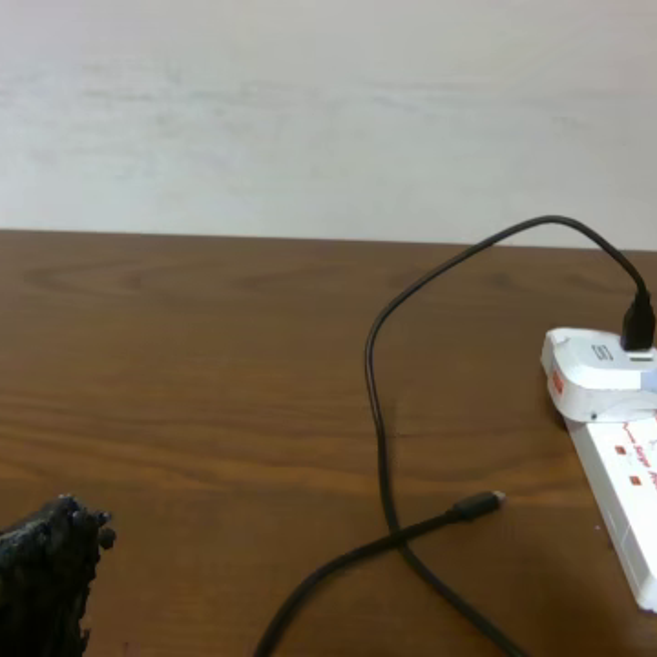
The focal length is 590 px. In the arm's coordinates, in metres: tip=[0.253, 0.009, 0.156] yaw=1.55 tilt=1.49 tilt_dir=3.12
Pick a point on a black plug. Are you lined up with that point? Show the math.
Black plug: at (639, 320)
Going straight down, the gripper lands: below the image
Error right in the image ~ 0.154 m
Error up in the image ~ 0.229 m
Image right, in the arm's axes = (cos(yaw), sin(yaw)) = (cos(1.55), sin(1.55)) = (0.021, 1.000)
Image up, in the arm's axes = (-sin(yaw), cos(yaw)) = (-1.000, 0.021)
Move = error right * image right + error up * image up = 0.154 * (0.021, 1.000) + 0.229 * (-1.000, 0.021) = (-0.226, 0.159) m
Target = tip + move = (0.253, 0.009) + (-0.226, 0.159) = (0.027, 0.168) m
Distance to move = sqrt((-0.226)**2 + 0.159**2) = 0.276 m
Lined up (within 0.02 m)? 0.276 >= 0.02, so no
